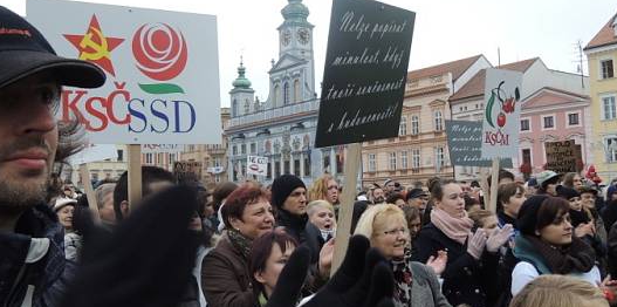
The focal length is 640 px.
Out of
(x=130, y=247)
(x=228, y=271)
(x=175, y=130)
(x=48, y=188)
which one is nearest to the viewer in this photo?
(x=130, y=247)

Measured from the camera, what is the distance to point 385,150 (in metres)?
61.2

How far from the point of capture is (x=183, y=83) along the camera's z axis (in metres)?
4.55

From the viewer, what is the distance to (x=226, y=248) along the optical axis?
13.0 feet

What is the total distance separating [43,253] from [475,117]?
167ft

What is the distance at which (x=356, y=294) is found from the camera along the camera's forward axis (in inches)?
45.6

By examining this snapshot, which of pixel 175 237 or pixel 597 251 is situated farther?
pixel 597 251

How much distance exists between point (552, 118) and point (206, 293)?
4736 centimetres

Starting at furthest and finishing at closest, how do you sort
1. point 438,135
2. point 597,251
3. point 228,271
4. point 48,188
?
point 438,135 → point 597,251 → point 228,271 → point 48,188

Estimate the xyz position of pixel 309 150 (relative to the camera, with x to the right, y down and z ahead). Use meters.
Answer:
(0.07, -0.31, 70.54)

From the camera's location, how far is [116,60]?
171 inches

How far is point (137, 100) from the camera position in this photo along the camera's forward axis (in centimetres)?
431

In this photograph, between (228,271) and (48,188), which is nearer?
(48,188)

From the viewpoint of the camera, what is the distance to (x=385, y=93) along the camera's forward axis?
12.4 ft

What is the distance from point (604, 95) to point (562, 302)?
46.2 m

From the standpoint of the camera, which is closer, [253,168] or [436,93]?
[253,168]

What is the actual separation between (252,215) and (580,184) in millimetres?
7690

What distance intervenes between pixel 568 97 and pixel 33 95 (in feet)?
160

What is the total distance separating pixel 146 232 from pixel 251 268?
276 cm

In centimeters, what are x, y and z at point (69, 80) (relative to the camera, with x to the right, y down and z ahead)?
(-52, -16, 135)

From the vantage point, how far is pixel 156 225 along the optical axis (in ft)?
2.72

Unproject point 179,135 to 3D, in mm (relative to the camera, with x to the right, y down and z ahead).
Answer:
(-915, -130, 4458)

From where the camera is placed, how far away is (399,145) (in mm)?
59450
